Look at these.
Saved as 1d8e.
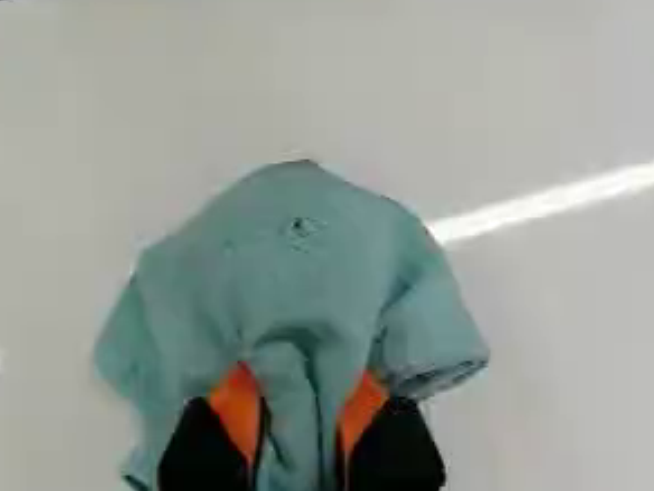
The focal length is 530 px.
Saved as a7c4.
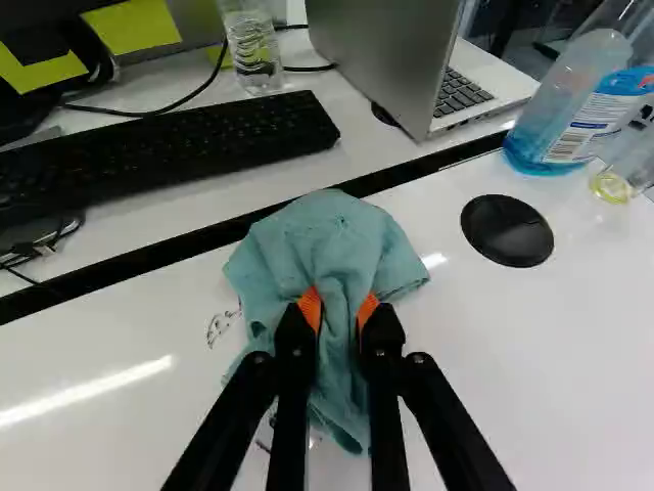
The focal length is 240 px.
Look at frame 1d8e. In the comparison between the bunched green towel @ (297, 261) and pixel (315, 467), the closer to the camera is pixel (315, 467).
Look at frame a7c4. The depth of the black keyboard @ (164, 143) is 0.266 m.
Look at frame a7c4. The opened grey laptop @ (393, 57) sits 0.263 m from the camera.
